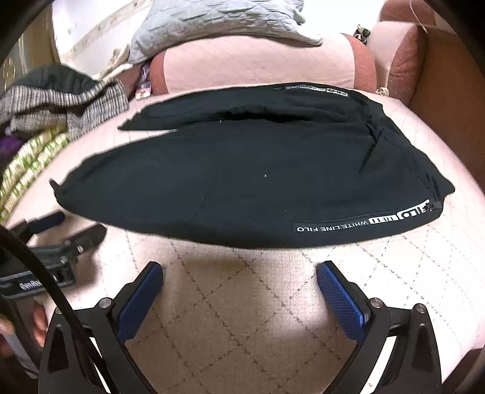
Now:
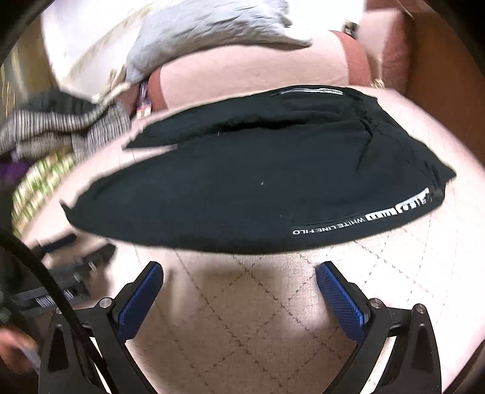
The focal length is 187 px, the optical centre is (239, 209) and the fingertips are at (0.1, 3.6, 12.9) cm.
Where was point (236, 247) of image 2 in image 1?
[236, 240]
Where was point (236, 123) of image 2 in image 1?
[240, 112]
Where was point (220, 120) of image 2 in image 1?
[222, 108]
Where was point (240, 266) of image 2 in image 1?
[239, 260]
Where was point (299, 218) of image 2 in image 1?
[299, 217]
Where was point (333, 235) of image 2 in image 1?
[336, 236]
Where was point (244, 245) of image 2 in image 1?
[245, 238]
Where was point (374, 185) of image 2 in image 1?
[377, 189]
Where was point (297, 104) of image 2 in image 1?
[302, 101]
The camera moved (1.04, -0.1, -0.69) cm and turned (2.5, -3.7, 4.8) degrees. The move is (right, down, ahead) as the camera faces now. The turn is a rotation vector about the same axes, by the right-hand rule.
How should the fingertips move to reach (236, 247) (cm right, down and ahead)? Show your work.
Match in image 1: (236, 240)
Lens distortion: small
Without the rotation = (236, 240) rotated by (-2.5, 3.7, -4.8) degrees = (251, 248)
Parallax in x = 251 - 236 = 15 px
Pixels from centre = 251 - 239 = 12 px
Depth = (focal length * move right - pixels from centre * move ahead) / parallax = (187 * 1.04 - 12 * (-0.69)) / 15 = (194.48 - (-8.28)) / 15 = 202.76 / 15 = 13.5 cm
Right of the camera = (x - centre x) * depth / focal length = (236 - 239) * 13.5 / 187 = -0.2 cm
Down from the camera = (y - centre y) * depth / focal length = (247 - 209) * 13.5 / 187 = 2.7 cm
Offset = (right, down, depth) - fingertips = (-0.2, 2.7, 13.5) - (0.1, 3.6, 12.9) = (-0.3, -0.9, 0.6) cm
Between the fingers? maybe
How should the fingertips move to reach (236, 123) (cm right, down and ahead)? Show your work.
Match in image 1: (240, 112)
Lens distortion: too large to triangulate
Depth ≈ 24.6 cm
Right of the camera ≈ -0.4 cm
Down from the camera ≈ -12.2 cm
Offset = (right, down, depth) - fingertips = (-0.4, -12.2, 24.6) - (0.1, 3.6, 12.9) = (-0.5, -15.8, 11.7) cm
Between the fingers? no
